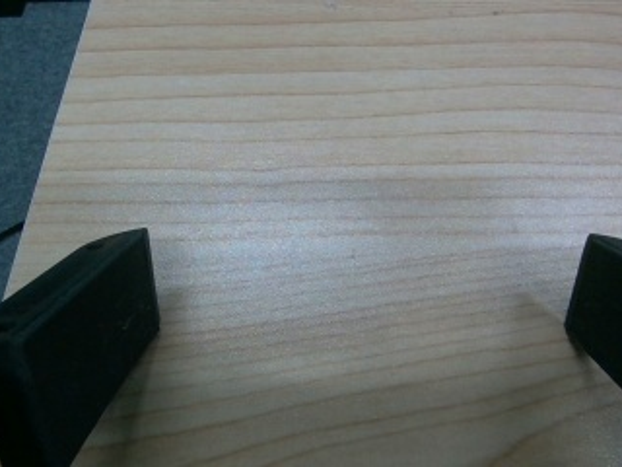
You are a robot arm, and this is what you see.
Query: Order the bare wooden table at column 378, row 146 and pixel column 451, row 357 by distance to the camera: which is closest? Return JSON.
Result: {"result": "pixel column 451, row 357"}
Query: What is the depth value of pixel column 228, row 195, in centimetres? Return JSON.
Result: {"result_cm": 11}
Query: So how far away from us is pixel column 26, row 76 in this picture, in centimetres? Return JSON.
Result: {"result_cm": 89}
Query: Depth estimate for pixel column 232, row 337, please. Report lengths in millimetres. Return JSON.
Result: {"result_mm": 97}
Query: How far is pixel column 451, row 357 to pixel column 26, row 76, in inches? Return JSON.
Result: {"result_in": 42}
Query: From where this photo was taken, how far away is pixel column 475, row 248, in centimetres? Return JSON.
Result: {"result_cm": 10}
